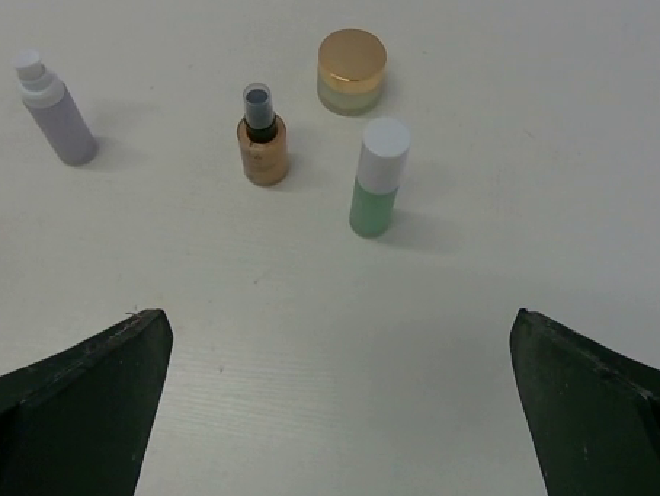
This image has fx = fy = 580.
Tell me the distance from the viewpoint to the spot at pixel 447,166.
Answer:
47.4 centimetres.
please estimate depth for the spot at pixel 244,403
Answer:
39.3 centimetres.
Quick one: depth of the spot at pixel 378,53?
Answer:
45.8 centimetres.
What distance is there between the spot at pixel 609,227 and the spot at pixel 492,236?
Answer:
9.9 centimetres.
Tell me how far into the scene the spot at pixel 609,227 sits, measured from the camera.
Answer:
45.9 centimetres.
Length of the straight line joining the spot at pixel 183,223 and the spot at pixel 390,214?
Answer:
15.9 centimetres.
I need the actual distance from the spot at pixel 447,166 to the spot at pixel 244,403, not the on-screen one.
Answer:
24.7 centimetres.
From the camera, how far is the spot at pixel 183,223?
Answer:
44.4 centimetres.
